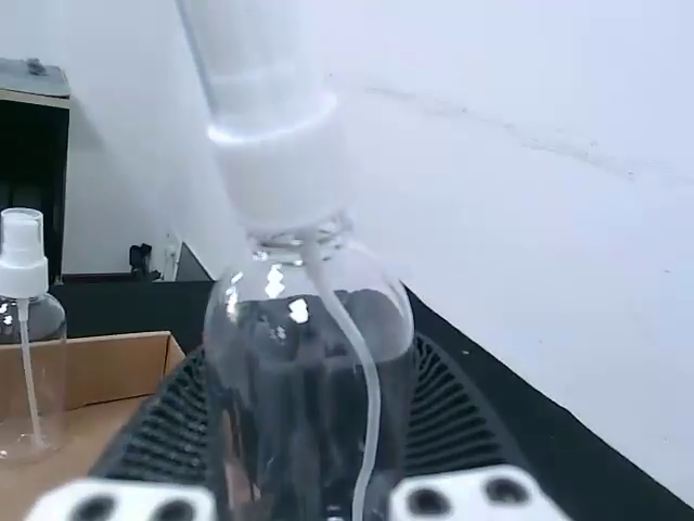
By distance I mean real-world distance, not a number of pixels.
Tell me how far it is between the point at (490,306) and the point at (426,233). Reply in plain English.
Estimated: 11.7 centimetres.
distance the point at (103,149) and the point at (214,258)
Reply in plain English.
My estimate is 66.6 centimetres.
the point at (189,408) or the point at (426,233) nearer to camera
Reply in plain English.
the point at (189,408)
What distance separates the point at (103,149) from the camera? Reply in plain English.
Estimated at 149.9 centimetres.
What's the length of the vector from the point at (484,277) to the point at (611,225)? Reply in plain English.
Just about 14.6 centimetres.
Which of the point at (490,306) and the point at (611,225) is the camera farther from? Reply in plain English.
The point at (490,306) is the farther one.
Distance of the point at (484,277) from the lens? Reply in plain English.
Looks like 54.5 centimetres.
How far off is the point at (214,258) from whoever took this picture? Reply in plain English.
Estimated at 111.3 centimetres.
